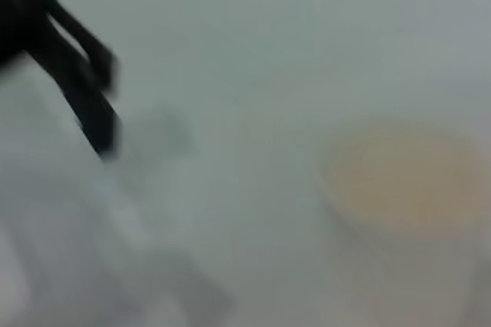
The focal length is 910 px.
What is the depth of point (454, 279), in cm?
45.8
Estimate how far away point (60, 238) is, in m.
0.500
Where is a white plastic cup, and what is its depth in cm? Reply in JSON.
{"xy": [405, 187], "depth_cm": 41.6}
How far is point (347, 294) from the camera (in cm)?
45.5
